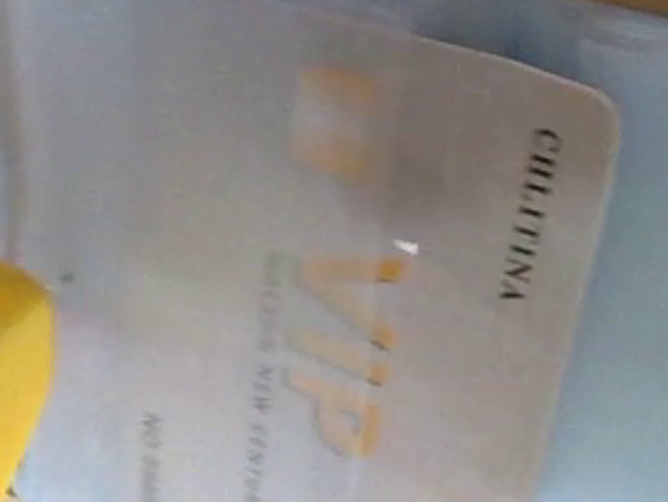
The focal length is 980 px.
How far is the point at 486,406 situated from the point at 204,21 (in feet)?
0.172

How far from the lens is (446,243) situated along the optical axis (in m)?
0.103

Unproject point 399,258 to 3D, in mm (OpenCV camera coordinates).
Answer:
(7, 1, 105)

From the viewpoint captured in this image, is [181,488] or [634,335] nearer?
[634,335]

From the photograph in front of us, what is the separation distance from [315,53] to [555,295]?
3.5 centimetres

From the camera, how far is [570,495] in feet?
0.355

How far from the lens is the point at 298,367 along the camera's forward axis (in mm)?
116

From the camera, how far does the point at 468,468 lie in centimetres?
11.1

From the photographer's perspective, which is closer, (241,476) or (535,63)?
(535,63)

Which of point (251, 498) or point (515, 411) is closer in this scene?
point (515, 411)

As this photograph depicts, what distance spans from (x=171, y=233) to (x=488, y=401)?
0.137 feet

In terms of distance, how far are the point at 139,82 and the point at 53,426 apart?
0.057 metres

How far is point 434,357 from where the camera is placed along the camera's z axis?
108 millimetres

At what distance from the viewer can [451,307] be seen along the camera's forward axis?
10.5 centimetres

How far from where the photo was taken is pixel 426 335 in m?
0.107

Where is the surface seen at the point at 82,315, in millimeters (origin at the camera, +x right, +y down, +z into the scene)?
(-34, 9, 129)

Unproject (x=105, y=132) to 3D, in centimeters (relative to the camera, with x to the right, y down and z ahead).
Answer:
(-2.8, -1.5, 11.7)

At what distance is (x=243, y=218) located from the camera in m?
0.112

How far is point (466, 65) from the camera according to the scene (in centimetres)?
9.6
